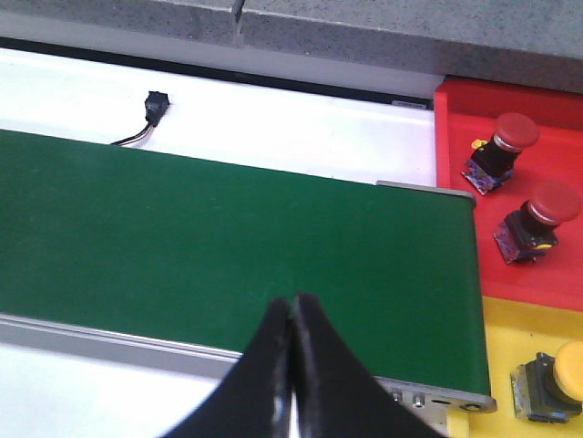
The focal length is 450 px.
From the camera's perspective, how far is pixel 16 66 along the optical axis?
52.5 cm

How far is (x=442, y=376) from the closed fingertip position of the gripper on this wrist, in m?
0.197

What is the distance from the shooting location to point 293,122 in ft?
1.617

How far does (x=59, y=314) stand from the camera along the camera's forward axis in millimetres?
288

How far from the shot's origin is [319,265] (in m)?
0.316

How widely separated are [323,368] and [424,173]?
408 millimetres

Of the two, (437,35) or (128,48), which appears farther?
(128,48)

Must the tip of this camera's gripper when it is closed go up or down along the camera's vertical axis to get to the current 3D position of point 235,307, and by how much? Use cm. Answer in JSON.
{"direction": "down", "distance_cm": 3.3}

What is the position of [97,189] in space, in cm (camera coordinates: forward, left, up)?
(34.3, 14.5, 1.4)

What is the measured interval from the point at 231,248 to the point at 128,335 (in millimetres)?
87

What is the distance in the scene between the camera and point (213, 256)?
31.6 cm

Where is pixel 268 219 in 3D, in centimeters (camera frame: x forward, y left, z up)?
(33.5, 1.5, -0.8)

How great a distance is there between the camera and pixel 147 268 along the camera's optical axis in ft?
1.011

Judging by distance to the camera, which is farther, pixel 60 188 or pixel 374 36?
pixel 374 36

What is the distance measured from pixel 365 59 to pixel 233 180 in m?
0.209

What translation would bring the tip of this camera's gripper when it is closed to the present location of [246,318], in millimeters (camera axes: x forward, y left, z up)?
(175, 30, -40)

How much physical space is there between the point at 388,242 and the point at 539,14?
0.315 metres

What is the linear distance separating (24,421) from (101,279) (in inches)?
4.65

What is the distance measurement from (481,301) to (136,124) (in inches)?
14.72

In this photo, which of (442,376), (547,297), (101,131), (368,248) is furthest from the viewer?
(101,131)

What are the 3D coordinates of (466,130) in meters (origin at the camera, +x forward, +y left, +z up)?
(0.491, -0.194, 0.085)

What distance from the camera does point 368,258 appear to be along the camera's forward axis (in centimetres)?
32.0

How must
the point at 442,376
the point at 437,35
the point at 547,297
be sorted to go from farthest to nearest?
the point at 437,35, the point at 547,297, the point at 442,376

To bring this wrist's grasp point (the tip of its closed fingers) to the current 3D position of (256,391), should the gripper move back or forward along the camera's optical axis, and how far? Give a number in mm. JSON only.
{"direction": "back", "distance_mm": 45}

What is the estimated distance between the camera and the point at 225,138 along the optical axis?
1.561 feet

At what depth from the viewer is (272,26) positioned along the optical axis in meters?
0.449
